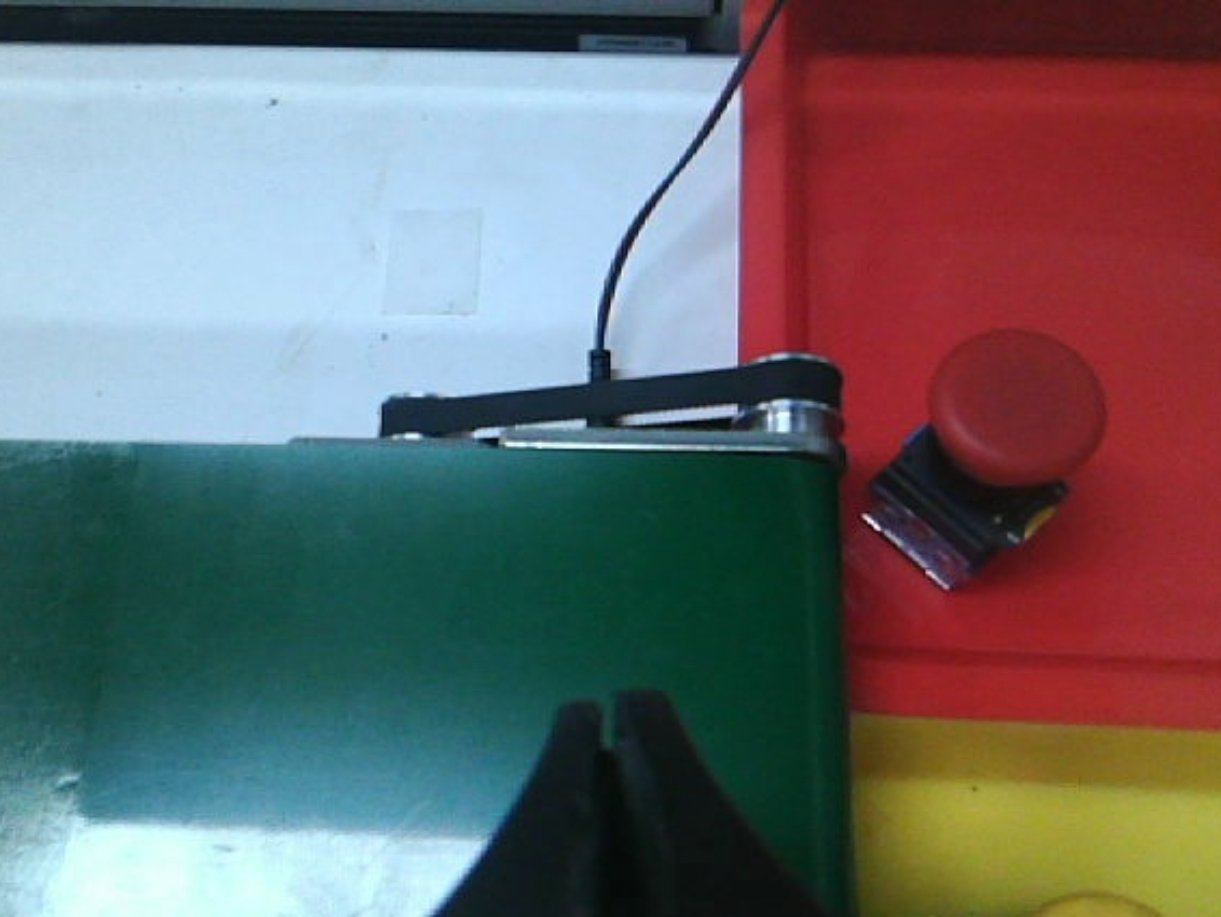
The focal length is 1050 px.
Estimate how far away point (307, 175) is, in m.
0.366
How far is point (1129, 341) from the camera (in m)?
0.325
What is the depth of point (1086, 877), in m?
0.266
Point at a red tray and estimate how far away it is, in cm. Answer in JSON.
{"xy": [1101, 203], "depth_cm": 34.5}
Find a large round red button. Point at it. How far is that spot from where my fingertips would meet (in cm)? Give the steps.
Where the fingertips would meet: pixel (623, 782), depth ≈ 11.7 cm
Large round red button: pixel (1014, 400), depth ≈ 23.3 cm
Ahead = object depth - fingertip depth = 23.3 - 11.7 = 11.6 cm
Right of the fingertips ≈ 8.7 cm
Down from the fingertips ≈ -5.3 cm
Total distance = √(ahead² + right² + down²) = √(11.6² + 8.7² + (-5.3)²) = 15.4 cm
